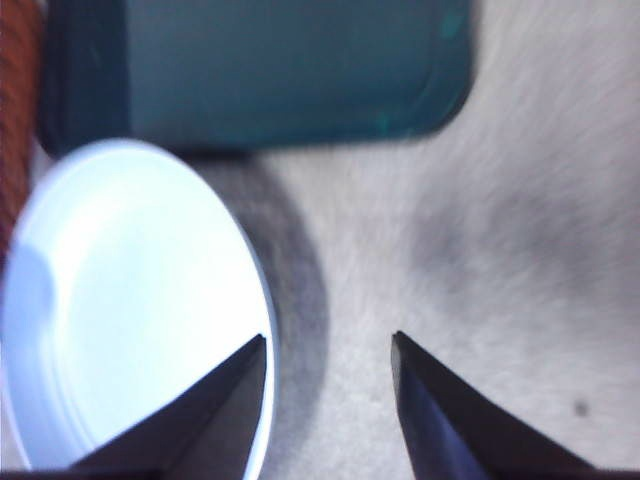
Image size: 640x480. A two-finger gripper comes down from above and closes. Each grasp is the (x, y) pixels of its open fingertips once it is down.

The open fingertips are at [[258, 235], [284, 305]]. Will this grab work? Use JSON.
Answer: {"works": false, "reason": "too_narrow"}

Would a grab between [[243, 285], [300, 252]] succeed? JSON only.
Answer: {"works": true}

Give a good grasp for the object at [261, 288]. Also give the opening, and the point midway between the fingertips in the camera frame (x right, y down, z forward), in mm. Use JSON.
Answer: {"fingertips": [[245, 271], [293, 250]], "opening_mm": 27, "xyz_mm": [-26, 10, 193]}

